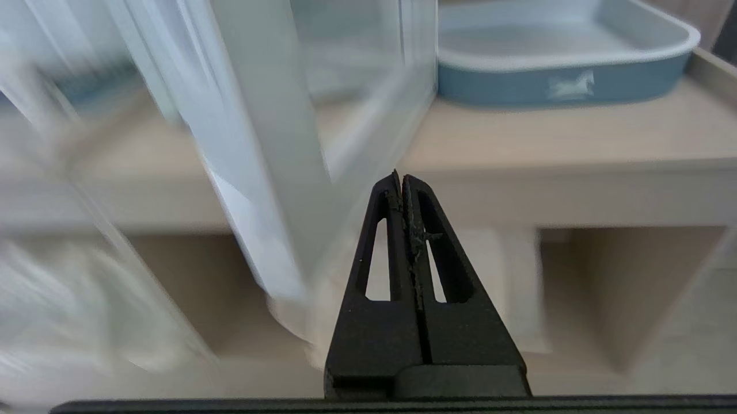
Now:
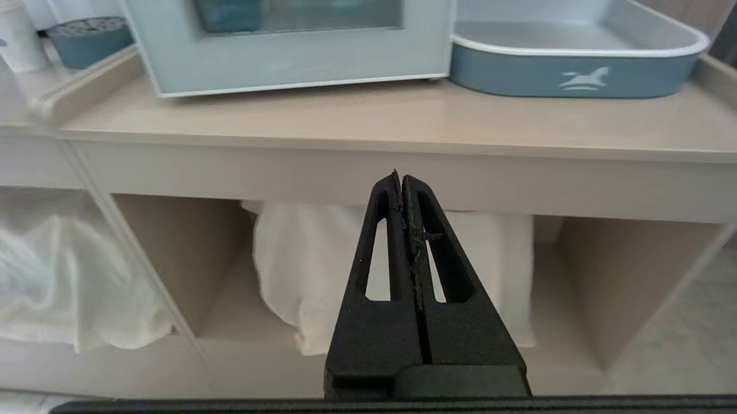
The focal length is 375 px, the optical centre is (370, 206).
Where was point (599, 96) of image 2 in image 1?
[592, 101]
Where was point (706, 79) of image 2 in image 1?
[701, 74]
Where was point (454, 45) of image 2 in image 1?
[440, 62]
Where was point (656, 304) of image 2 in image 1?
[668, 307]
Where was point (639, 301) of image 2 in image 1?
[652, 304]
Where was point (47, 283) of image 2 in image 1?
[74, 310]
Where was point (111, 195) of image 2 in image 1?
[122, 230]
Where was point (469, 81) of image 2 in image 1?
[458, 96]
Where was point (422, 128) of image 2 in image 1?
[410, 151]
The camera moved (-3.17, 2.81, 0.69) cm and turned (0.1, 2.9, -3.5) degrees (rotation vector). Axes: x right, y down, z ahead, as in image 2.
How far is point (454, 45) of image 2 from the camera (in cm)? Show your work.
Same point in image 1: (440, 62)
Lens distortion: small
Corrected for the turn = (440, 62) rotated by (-0.1, -2.9, 3.5) degrees = (429, 68)
Shift in x = 429 − 454 = -25 px
Pixels from centre = 429 − 370 = 59 px
Depth = (focal length × move right − pixels from centre × move ahead) / shift = (375 × (-3.17) − 59 × 0.69) / (-25) = (-1188.75 − 40.71) / (-25) = -1229.46 / (-25) = 49.2 cm
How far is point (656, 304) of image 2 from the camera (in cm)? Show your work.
Same point in image 1: (668, 307)
Lens distortion: small
Corrected for the turn = (668, 307) rotated by (-0.1, -2.9, 3.5) degrees = (632, 321)
Shift in x = 632 − 656 = -24 px
Pixels from centre = 632 − 370 = 262 px
Depth = (focal length × move right − pixels from centre × move ahead) / shift = (375 × (-3.17) − 262 × 0.69) / (-24) = (-1188.75 − 180.78) / (-24) = -1369.53 / (-24) = 57.1 cm
